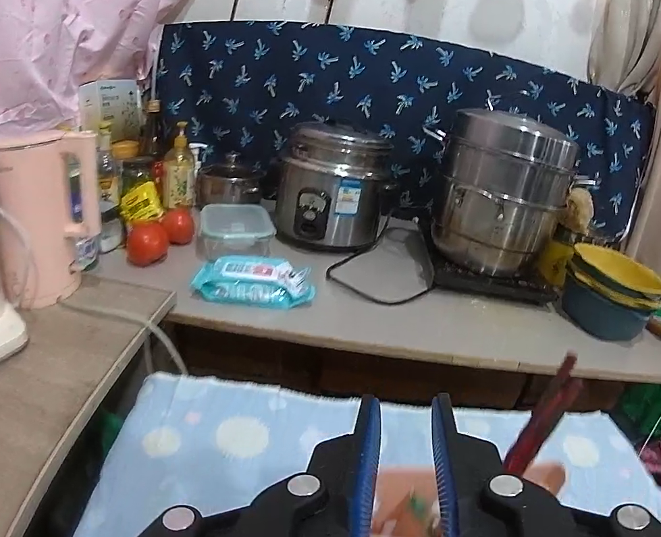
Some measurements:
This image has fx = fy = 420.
sensor-to-point (152, 261) distance: 75.1 cm
point (258, 2) depth: 103.5 cm
range the bench located at (472, 326) to point (456, 235): 20.6 cm
